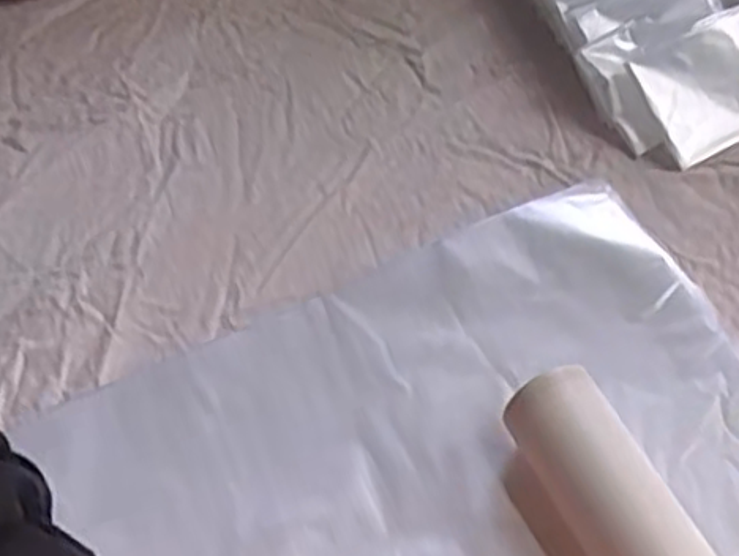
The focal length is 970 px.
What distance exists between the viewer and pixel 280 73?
1.876 feet

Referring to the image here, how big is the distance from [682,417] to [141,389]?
23.5 cm

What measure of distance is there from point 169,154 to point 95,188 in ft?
0.14

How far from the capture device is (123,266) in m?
0.49

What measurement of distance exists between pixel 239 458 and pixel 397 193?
16.3 centimetres

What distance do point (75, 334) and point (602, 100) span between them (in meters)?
0.29

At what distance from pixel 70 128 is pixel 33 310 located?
0.418 feet

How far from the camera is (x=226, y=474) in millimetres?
411

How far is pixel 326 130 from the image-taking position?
1.774ft

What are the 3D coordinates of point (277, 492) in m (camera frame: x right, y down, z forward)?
(-0.037, 0.087, 0.402)

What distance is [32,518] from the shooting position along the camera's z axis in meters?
0.32

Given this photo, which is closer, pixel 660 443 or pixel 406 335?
pixel 660 443

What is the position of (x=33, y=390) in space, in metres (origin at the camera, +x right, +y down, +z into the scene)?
(-0.152, 0.052, 0.467)

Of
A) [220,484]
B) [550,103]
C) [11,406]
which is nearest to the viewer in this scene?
[220,484]

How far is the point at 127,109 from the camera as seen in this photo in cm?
56.5

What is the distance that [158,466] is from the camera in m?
0.42

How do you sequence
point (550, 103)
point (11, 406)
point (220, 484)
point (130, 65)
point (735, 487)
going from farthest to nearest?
point (130, 65)
point (550, 103)
point (11, 406)
point (220, 484)
point (735, 487)

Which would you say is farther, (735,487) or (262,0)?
(262,0)

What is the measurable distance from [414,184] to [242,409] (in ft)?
0.50

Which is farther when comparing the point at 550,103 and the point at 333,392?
the point at 550,103

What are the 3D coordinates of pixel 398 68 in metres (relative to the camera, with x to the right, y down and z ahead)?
(0.017, -0.120, 0.562)

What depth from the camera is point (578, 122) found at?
1.680ft

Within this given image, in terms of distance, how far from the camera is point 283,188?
51.9cm
